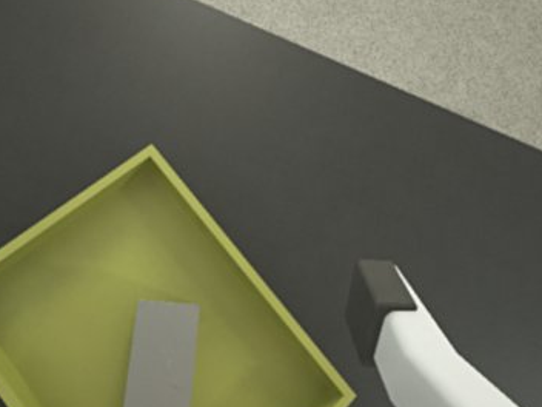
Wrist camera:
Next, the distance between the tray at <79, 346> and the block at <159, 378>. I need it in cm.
5.6 centimetres
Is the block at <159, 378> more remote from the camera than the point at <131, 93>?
Nope
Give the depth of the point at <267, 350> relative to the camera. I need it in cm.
27.8 centimetres
